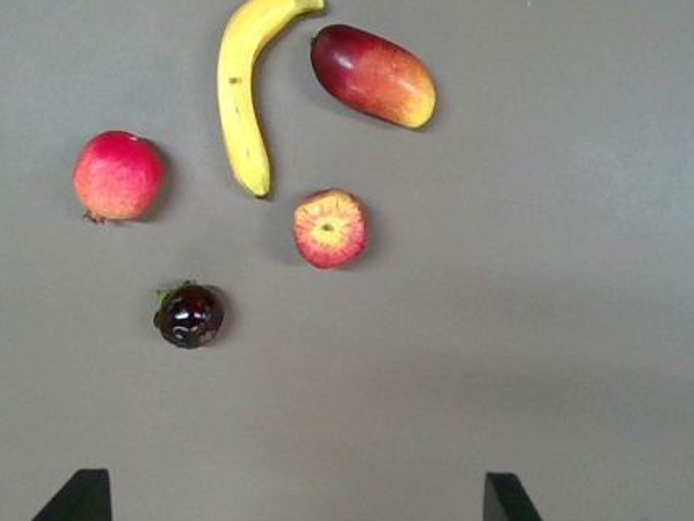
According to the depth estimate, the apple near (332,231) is 55 cm from the camera.
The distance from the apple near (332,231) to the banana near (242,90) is 15 cm.
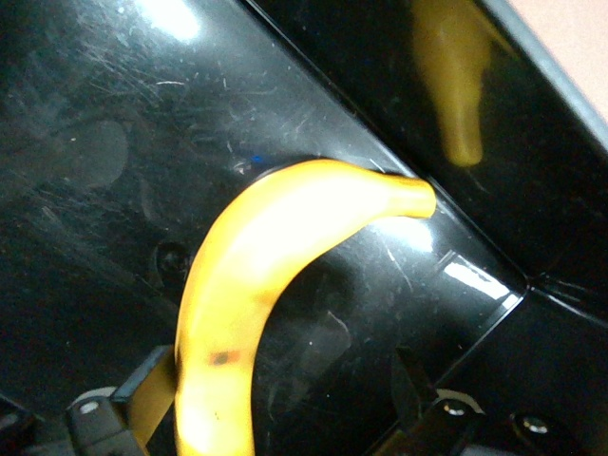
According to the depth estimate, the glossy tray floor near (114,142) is 16 cm from the camera.
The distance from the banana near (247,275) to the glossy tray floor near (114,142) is 8 cm.
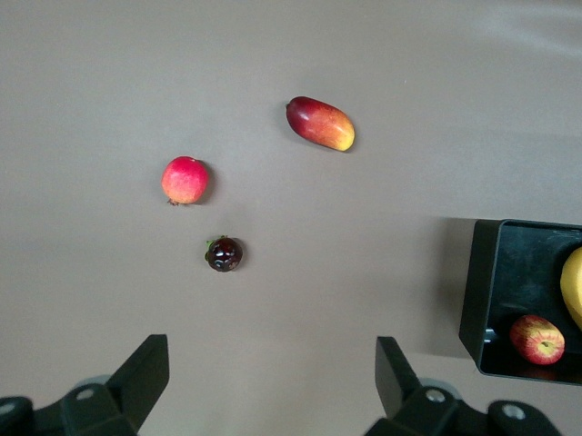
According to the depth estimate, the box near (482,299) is 55 cm from the camera.
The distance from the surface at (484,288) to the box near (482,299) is 2 cm.
